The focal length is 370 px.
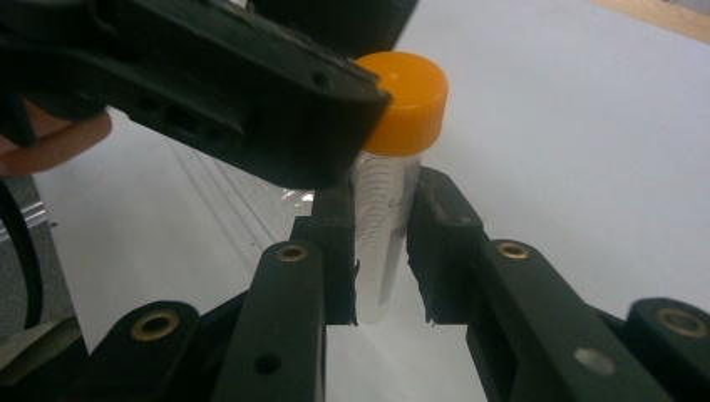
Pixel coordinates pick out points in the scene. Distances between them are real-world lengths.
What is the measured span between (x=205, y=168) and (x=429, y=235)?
20.6cm

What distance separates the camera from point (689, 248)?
20.0 cm

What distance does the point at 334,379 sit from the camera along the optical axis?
0.552ft

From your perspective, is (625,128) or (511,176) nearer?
(511,176)

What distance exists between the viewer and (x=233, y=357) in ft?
0.165

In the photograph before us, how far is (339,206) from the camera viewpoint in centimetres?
8.3

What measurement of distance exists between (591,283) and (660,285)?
34mm

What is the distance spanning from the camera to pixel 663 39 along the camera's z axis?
319 mm

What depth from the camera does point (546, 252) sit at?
20.2 centimetres

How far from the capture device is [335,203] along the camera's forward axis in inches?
3.30

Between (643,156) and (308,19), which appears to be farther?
(643,156)

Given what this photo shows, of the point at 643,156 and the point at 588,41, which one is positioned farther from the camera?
the point at 588,41

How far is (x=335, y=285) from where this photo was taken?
0.079 meters

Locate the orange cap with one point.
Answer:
(404, 101)

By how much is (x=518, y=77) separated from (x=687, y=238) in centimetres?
16.1

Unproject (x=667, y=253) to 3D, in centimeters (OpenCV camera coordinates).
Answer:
(17.2, 2.9, 19.8)

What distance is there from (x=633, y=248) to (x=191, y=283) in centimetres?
24.5

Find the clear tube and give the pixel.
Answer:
[380, 226]

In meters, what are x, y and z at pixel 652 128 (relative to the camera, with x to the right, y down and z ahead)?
(0.211, -0.051, 0.256)
